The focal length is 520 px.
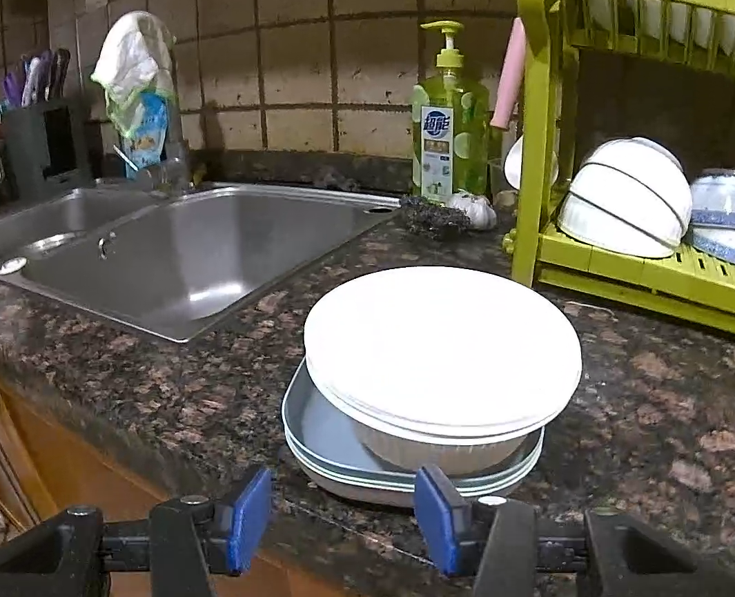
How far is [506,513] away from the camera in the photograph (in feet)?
0.31

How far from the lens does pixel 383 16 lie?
690mm

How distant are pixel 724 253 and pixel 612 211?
139mm

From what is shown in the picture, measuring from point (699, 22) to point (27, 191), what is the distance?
121.6 cm

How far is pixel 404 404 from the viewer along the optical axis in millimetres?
190

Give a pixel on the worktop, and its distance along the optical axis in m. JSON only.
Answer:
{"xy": [685, 404], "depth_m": 0.301}

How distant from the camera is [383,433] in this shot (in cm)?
19.0

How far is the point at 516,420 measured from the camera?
184 mm

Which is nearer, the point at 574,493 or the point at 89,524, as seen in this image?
the point at 89,524

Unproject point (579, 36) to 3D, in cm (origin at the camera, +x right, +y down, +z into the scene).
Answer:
(19.9, -25.1, 41.2)

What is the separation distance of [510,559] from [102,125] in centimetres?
130.0

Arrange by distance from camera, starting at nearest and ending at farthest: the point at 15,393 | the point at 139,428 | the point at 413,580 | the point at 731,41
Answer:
the point at 413,580
the point at 139,428
the point at 731,41
the point at 15,393

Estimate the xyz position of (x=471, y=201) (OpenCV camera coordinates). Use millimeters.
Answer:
(124, -117, 603)

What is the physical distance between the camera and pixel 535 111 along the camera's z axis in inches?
14.90

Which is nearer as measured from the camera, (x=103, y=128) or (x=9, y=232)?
(x=9, y=232)

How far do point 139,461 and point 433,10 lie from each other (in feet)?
2.21

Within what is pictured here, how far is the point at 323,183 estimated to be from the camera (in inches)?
31.61

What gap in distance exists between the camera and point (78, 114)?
98.6 cm
